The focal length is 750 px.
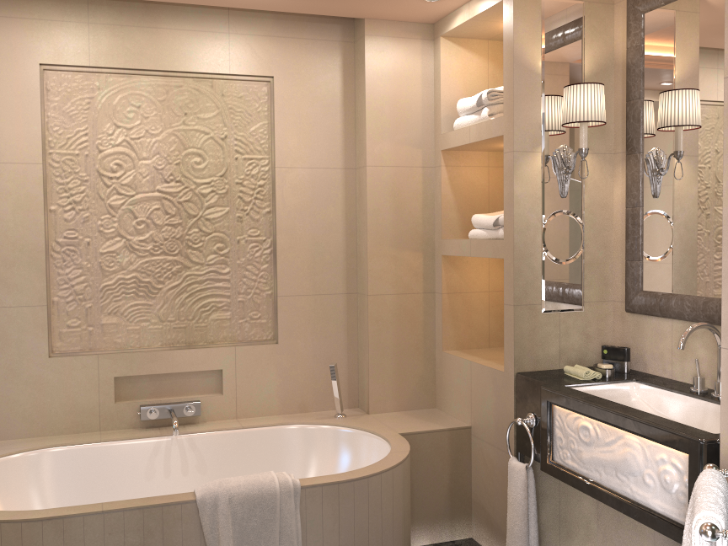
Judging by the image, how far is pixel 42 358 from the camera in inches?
132

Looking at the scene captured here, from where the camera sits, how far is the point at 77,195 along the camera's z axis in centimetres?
341

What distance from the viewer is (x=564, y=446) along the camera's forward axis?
2791 millimetres

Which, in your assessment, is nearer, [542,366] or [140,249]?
[542,366]

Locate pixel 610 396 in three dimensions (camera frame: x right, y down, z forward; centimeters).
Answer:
(96, 48, 294)

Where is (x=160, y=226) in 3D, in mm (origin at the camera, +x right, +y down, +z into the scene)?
(-970, -223, 3537)

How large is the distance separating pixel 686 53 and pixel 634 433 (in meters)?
1.45

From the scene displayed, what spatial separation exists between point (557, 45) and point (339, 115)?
1145mm

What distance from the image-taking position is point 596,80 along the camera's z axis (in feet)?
10.6

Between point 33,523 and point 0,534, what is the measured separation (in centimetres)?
11

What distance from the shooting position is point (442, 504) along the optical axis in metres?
3.49

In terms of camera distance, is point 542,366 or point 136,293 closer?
point 542,366

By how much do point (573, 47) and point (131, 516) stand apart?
8.28 ft

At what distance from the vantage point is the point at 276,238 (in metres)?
3.70

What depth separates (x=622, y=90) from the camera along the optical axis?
321 centimetres

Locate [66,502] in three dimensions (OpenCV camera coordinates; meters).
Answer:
(-1.28, 0.99, 3.20)

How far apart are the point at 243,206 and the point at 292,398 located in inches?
39.3

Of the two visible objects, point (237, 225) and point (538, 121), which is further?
point (237, 225)

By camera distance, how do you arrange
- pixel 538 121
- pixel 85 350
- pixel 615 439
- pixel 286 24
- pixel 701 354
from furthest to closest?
1. pixel 286 24
2. pixel 85 350
3. pixel 538 121
4. pixel 701 354
5. pixel 615 439

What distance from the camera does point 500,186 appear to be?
386cm

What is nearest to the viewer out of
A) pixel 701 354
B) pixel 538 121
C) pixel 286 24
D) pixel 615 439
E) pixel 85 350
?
pixel 615 439

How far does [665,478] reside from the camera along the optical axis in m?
2.29

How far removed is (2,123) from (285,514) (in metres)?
2.10
